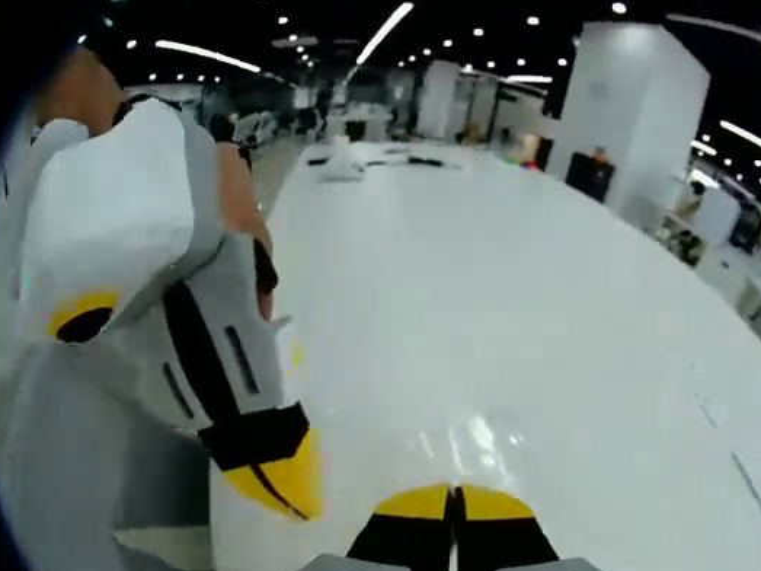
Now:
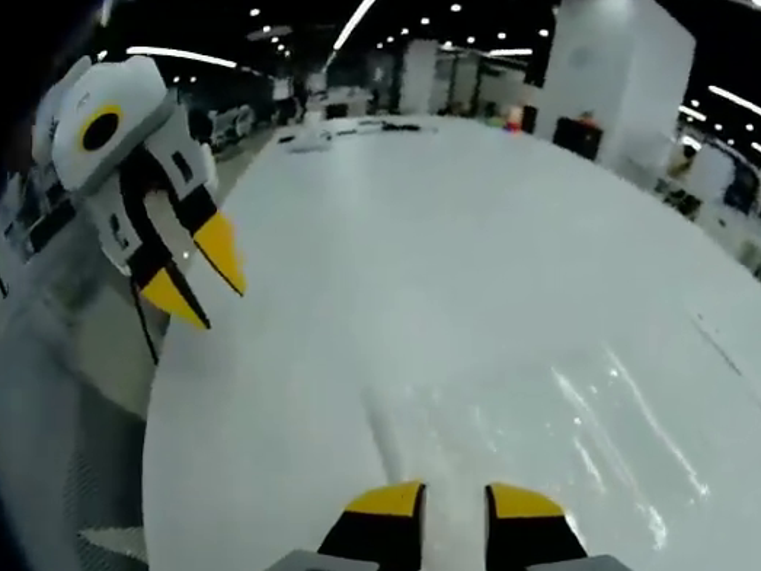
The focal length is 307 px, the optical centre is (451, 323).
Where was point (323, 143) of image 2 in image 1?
[354, 174]
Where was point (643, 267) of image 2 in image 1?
[641, 321]
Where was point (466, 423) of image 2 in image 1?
[492, 453]
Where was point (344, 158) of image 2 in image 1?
[373, 190]
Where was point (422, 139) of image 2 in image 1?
[445, 176]
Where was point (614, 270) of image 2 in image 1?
[615, 324]
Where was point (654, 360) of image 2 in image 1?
[640, 407]
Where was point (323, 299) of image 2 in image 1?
[371, 341]
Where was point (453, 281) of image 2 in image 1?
[481, 333]
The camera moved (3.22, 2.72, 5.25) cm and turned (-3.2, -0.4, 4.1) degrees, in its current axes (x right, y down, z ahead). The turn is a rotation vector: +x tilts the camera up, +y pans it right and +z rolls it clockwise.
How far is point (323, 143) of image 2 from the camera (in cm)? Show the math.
Match in image 1: (354, 174)
Lens distortion: too large to triangulate
Depth ≈ 56.8 cm
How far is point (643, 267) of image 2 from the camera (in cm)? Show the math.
Match in image 1: (641, 321)
Lens distortion: too large to triangulate
Depth ≈ 33.4 cm
